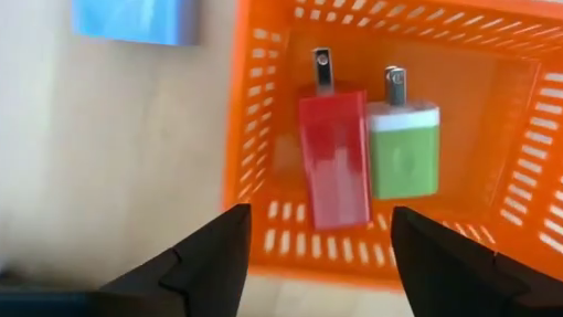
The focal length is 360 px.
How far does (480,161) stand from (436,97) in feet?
0.141

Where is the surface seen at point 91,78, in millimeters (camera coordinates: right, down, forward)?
(-94, -39, 177)

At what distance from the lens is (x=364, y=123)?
139 millimetres

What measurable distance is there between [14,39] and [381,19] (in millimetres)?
171

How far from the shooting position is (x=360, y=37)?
168 mm

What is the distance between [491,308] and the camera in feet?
0.197

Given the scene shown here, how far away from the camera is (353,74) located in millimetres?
173

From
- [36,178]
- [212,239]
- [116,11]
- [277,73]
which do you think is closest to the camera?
[212,239]

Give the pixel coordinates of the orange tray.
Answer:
[261,122]

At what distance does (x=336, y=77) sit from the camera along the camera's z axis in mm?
174

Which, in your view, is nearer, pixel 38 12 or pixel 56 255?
pixel 38 12

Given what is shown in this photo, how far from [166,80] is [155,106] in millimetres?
15

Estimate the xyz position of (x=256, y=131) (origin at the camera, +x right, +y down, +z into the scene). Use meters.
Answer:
(-0.010, -0.011, 0.150)

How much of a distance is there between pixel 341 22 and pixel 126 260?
173 millimetres

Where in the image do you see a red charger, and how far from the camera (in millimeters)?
(332, 157), 140 millimeters

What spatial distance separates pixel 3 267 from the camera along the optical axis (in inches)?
8.23

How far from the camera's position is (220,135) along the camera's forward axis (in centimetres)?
18.5

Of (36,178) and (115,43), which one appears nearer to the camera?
(115,43)

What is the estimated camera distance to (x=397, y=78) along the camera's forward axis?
0.147 metres
